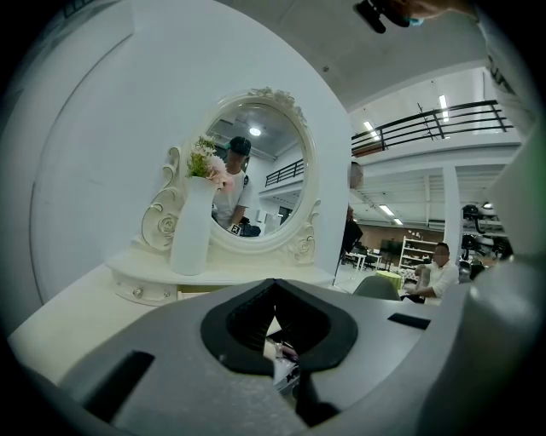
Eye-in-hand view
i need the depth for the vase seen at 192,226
10.9 inches, roughly.
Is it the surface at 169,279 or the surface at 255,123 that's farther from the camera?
The surface at 255,123 is the more distant one.
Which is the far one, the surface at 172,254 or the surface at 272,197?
The surface at 272,197 sits farther back.
